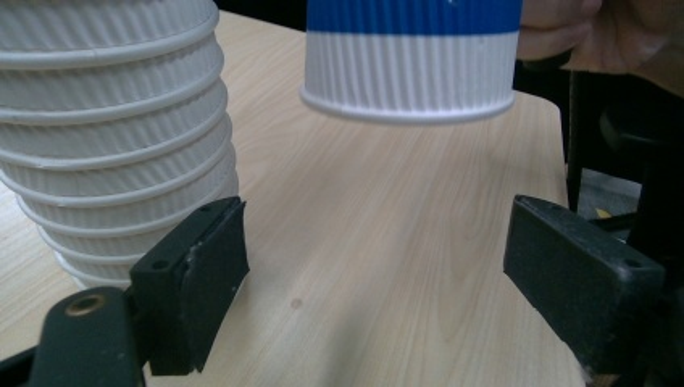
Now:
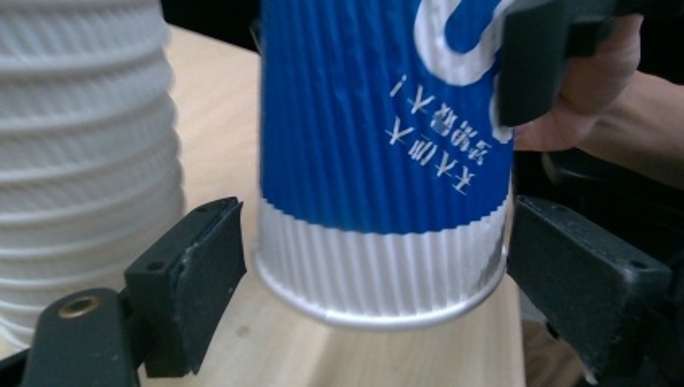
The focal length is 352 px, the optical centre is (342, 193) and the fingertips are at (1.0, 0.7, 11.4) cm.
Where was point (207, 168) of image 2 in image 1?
[254, 147]
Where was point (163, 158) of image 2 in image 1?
[216, 138]
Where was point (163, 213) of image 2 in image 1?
[218, 190]
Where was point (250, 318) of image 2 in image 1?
[303, 290]
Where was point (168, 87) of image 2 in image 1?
[219, 68]
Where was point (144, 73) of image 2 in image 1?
[198, 55]
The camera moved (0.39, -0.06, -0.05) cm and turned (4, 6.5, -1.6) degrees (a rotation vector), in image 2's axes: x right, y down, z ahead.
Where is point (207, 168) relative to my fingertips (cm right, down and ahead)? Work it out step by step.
Match in image 1: (254, 147)
Lens distortion: small
Corrected for the turn = (254, 147) rotated by (-4, -6.5, 1.6) degrees = (212, 168)
Disparity in x = 212 - 207 = 5 px, too small to triangulate
Depth ≈ 28.7 cm
Right of the camera = (x - centre x) · depth / focal length = (207 - 342) · 28.7 / 352 = -11.0 cm
Down from the camera = (y - centre y) · depth / focal length = (168 - 193) · 28.7 / 352 = -2.0 cm
Offset = (right, down, depth) - fingertips = (-11.0, -2.0, 28.7) - (1.0, 0.7, 11.4) = (-12.0, -2.7, 17.3) cm
Would closing now pinch that exact spot? no
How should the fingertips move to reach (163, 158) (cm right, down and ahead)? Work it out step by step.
Match in image 1: (216, 138)
Lens distortion: small
Corrected for the turn = (216, 138) rotated by (-4, -6.5, 1.6) degrees = (172, 157)
Disparity in x = 172 - 163 = 9 px, too small to triangulate
Depth ≈ 12.7 cm
Right of the camera = (x - centre x) · depth / focal length = (163 - 342) · 12.7 / 352 = -6.5 cm
Down from the camera = (y - centre y) · depth / focal length = (158 - 193) · 12.7 / 352 = -1.3 cm
Offset = (right, down, depth) - fingertips = (-6.5, -1.3, 12.7) - (1.0, 0.7, 11.4) = (-7.5, -2.0, 1.3) cm
Would closing now pinch that exact spot? no
